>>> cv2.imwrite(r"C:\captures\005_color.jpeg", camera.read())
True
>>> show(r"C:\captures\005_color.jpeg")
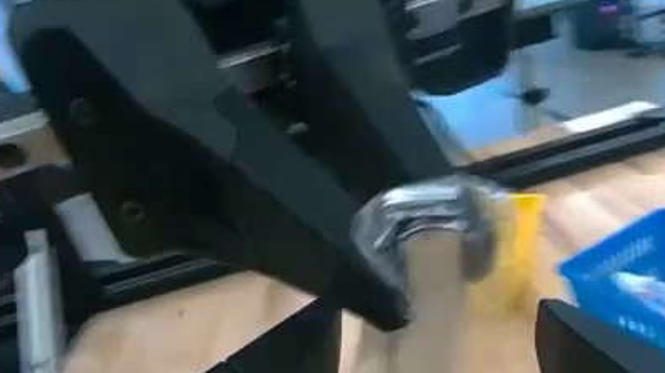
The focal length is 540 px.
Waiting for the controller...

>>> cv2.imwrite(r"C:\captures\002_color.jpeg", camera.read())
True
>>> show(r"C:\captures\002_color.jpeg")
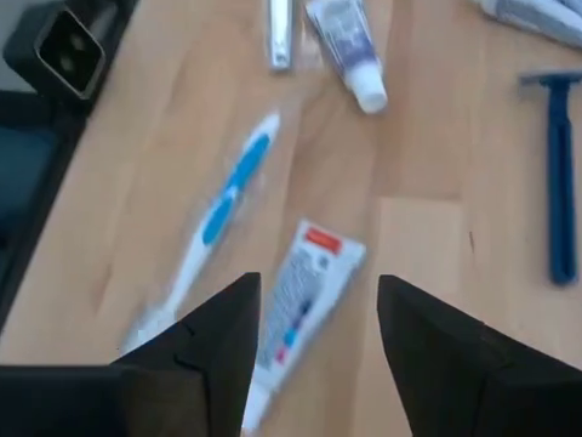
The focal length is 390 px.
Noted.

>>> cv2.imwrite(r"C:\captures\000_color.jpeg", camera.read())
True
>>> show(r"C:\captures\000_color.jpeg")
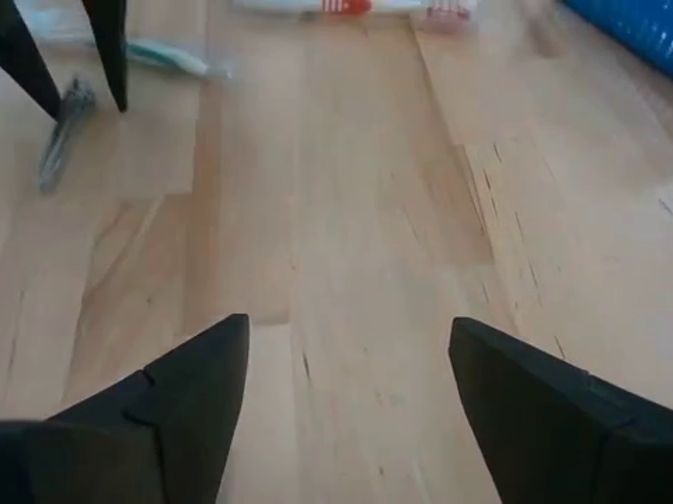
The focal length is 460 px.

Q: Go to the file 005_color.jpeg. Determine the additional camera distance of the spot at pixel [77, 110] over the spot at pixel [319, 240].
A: 2.2 cm
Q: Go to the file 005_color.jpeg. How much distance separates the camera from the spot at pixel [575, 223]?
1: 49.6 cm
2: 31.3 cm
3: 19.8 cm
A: 1
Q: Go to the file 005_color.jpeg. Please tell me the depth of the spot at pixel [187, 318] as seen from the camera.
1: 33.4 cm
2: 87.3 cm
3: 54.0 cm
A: 3
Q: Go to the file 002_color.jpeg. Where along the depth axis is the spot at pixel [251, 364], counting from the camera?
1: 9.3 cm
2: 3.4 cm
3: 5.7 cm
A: 1
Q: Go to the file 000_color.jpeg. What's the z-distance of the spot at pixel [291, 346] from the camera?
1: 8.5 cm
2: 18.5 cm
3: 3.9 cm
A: 2
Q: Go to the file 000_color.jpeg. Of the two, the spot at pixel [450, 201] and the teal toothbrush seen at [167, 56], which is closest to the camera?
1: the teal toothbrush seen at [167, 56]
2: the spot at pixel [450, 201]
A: 2
